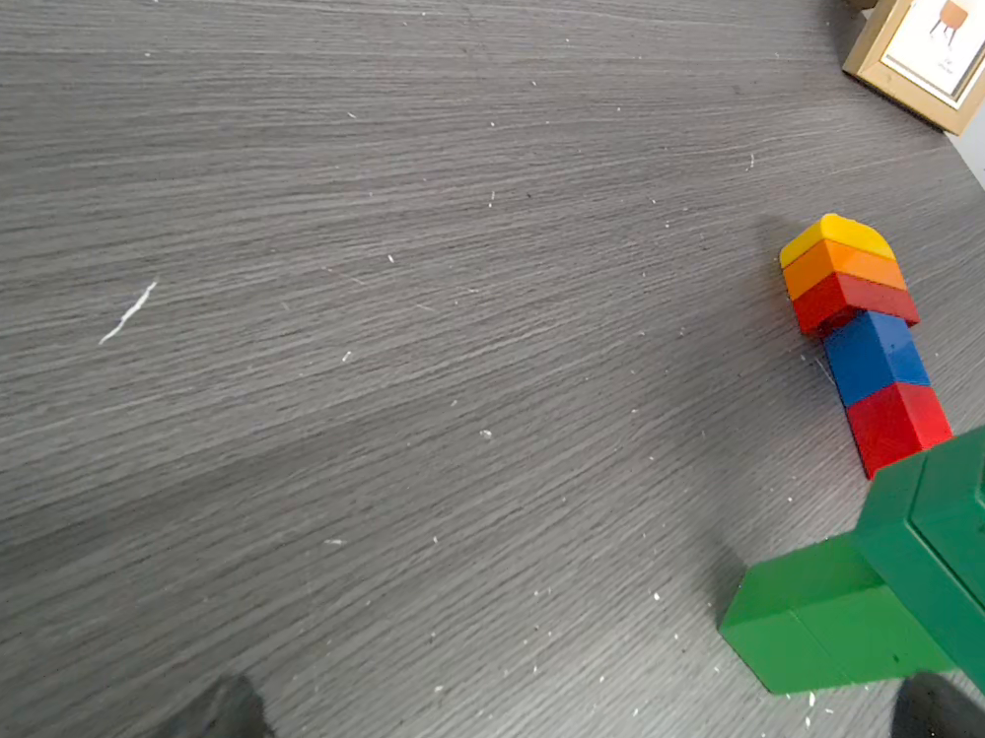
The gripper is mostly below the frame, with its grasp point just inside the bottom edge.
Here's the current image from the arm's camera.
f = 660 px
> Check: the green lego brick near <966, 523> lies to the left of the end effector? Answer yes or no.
no
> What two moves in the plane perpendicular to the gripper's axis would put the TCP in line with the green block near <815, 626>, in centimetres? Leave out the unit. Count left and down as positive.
(-8, 9)
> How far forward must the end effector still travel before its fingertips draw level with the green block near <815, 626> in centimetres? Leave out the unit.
9
